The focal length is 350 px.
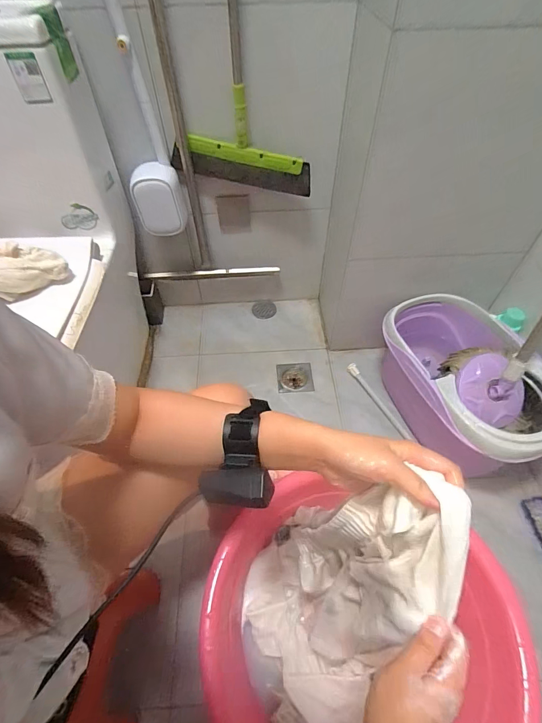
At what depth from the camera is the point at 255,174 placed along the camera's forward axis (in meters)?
0.825

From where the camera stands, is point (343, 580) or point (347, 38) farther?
point (347, 38)

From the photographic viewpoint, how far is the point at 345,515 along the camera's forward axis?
0.360m

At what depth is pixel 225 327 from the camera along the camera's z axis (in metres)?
1.082

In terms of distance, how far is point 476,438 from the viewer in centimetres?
66.2

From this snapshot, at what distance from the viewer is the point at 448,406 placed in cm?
69.4

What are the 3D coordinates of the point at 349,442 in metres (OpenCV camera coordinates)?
(0.070, 0.072, 0.311)

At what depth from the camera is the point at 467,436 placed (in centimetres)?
67.0

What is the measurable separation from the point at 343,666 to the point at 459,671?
1.250ft

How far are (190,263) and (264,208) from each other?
0.262 meters

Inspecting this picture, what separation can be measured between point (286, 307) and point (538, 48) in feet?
2.527

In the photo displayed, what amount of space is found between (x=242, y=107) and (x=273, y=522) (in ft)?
2.729

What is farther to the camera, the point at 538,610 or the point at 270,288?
the point at 270,288

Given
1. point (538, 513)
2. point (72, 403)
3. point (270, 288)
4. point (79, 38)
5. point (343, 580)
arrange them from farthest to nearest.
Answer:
point (270, 288) → point (538, 513) → point (79, 38) → point (343, 580) → point (72, 403)

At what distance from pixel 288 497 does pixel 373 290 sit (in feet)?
1.938

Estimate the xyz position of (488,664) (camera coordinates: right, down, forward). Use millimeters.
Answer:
(314, 438, 498)

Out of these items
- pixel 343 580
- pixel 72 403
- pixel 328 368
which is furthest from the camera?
pixel 328 368

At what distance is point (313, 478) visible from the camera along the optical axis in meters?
0.640

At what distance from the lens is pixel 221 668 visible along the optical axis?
582 millimetres

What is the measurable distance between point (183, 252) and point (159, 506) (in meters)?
0.727

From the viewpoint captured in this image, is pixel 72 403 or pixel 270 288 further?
pixel 270 288

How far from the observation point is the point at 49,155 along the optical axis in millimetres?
656

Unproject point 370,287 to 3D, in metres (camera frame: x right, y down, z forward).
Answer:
(0.267, -0.198, 0.951)
